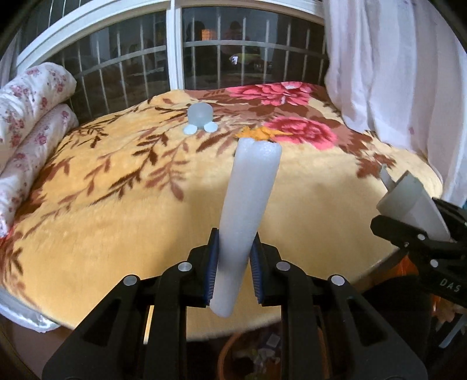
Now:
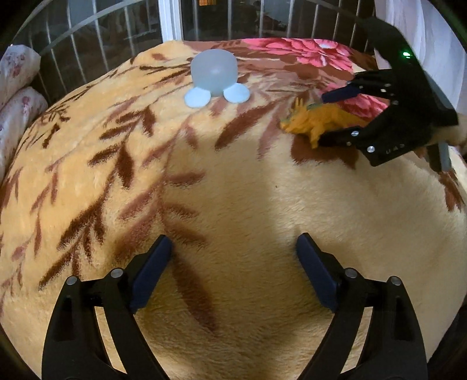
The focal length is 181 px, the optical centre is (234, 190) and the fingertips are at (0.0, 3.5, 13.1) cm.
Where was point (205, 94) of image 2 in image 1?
[194, 128]
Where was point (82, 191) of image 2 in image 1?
[127, 166]
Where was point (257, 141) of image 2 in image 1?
[217, 149]
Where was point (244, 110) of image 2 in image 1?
[213, 135]
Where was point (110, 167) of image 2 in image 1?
[145, 157]
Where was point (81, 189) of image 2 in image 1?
[127, 165]
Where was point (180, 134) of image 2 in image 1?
[180, 146]
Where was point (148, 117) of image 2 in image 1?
[164, 138]
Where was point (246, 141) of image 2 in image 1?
[211, 149]
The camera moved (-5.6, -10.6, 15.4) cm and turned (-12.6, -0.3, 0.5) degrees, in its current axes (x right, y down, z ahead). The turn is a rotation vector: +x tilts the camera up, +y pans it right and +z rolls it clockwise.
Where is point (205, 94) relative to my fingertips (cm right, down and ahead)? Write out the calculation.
Match in image 1: (194, 128)
Lens distortion: too large to triangulate
Estimated depth ~ 19.2 cm
Right of the camera ~ -3.5 cm
Down from the camera ~ -11.5 cm
From the fingertips = (right, down, depth) - fingertips = (-3.5, -11.5, 19.2) - (0.0, 3.5, 13.1) = (-3.5, -15.0, 6.1) cm
Between the fingers? no
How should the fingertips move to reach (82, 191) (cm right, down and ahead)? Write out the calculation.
Match in image 1: (127, 166)
Lens distortion: too large to triangulate
Estimated depth ~ 12.3 cm
Right of the camera ~ -14.2 cm
Down from the camera ~ 0.0 cm
From the fingertips = (right, down, depth) - fingertips = (-14.2, 0.0, 12.3) - (0.0, 3.5, 13.1) = (-14.2, -3.5, -0.8) cm
Between the fingers? no
